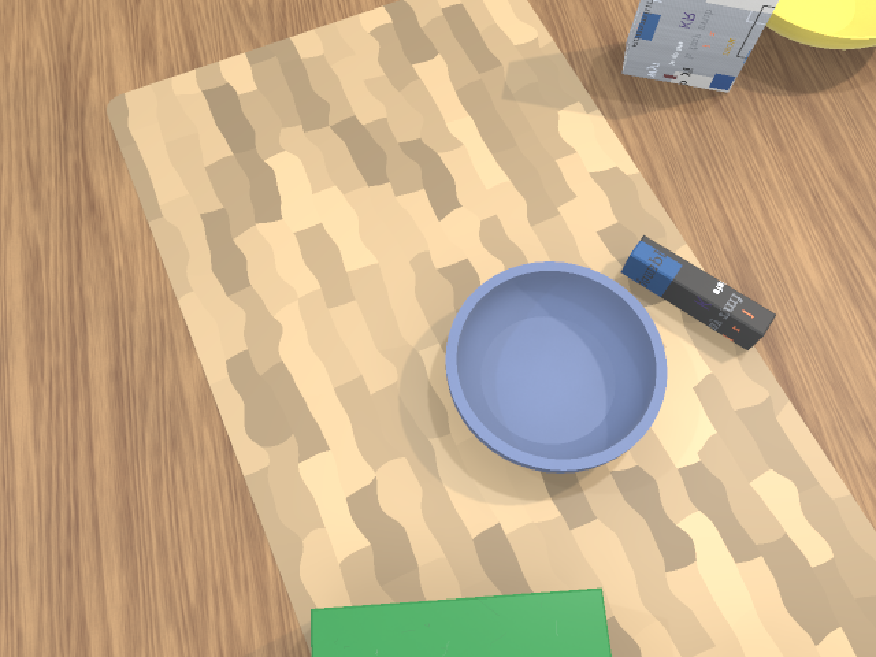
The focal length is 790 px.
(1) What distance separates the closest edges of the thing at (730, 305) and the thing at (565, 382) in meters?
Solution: 0.02
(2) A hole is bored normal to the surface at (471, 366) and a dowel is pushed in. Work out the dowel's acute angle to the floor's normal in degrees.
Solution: 44
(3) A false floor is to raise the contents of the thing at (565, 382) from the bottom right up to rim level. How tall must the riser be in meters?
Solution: 0.02
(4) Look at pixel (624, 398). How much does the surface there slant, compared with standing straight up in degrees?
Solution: 47
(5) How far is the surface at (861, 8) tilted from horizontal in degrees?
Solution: 28
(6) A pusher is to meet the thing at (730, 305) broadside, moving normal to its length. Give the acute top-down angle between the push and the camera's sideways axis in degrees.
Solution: 58
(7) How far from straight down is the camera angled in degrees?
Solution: 22
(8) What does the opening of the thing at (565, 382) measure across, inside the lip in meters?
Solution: 0.08
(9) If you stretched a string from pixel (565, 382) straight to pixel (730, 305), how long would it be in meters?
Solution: 0.08
